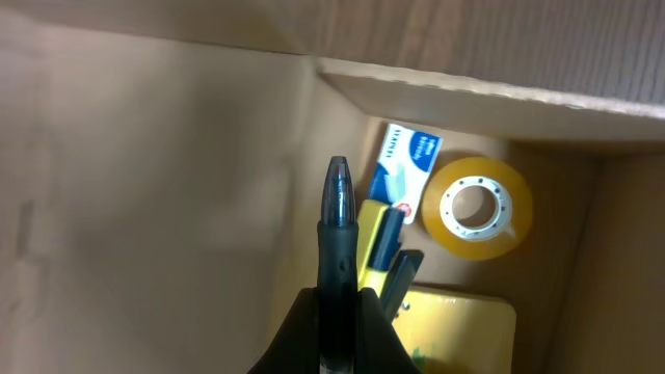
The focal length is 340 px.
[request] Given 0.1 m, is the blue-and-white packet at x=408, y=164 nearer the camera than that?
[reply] No
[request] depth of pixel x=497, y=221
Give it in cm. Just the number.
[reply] 18.1
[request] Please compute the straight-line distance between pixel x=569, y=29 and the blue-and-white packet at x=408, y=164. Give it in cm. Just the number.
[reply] 11.3
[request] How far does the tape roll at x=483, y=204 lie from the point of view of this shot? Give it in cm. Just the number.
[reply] 18.5
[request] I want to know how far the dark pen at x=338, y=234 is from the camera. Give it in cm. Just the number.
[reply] 8.1
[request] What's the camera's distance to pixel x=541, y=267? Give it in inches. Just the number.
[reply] 7.3
